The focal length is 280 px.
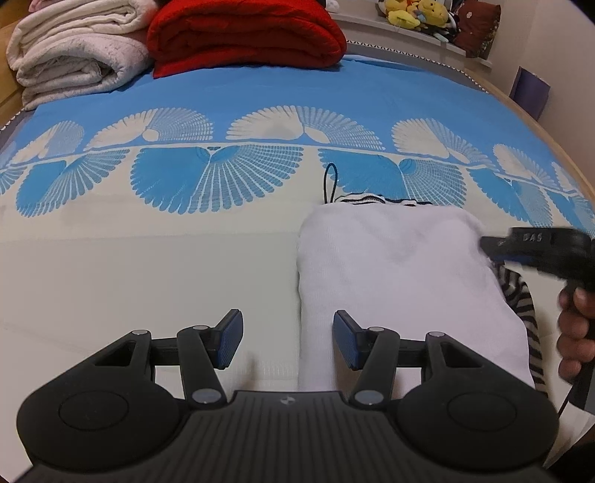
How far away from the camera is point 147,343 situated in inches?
3.29

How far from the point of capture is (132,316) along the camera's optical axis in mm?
243

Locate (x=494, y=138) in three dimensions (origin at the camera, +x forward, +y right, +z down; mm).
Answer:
(569, 564, -308)

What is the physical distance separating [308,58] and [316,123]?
14.50 inches

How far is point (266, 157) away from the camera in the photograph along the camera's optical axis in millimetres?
402

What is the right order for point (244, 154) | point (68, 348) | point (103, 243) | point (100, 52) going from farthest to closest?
1. point (100, 52)
2. point (244, 154)
3. point (103, 243)
4. point (68, 348)

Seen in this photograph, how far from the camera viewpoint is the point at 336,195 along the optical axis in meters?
0.363

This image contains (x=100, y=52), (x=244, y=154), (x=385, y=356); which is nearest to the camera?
(x=385, y=356)

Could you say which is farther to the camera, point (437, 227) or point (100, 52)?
point (100, 52)

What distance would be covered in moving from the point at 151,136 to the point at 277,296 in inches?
15.07

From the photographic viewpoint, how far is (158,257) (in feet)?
0.939

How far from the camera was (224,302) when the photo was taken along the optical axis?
262mm

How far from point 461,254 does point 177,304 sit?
0.269 meters

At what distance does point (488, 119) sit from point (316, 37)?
1.931 ft

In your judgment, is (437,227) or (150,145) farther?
(150,145)

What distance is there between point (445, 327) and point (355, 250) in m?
0.089

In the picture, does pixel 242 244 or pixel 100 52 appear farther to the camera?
pixel 100 52

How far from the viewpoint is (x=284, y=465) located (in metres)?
0.040

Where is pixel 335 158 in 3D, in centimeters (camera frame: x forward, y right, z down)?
(41.4, 6.8, -14.2)

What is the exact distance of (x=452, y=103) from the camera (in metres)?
0.668

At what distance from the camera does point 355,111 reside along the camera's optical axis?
0.526 meters

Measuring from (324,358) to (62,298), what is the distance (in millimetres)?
303

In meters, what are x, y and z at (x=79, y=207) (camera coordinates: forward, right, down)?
(0.322, -0.320, -0.063)
